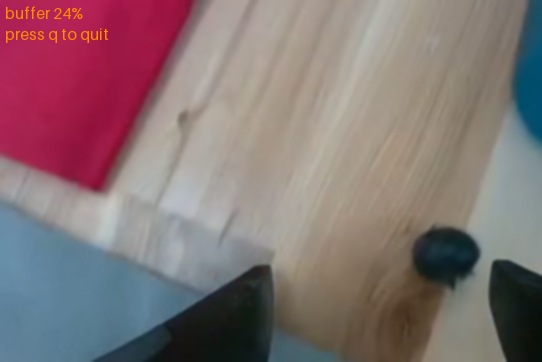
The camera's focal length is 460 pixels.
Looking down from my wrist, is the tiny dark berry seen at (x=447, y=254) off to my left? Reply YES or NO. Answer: NO
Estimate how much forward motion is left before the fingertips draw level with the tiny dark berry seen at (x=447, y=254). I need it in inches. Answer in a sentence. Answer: The forward offset of the tiny dark berry seen at (x=447, y=254) from the gripper's fingertips along the approach axis is 0.3 inches.
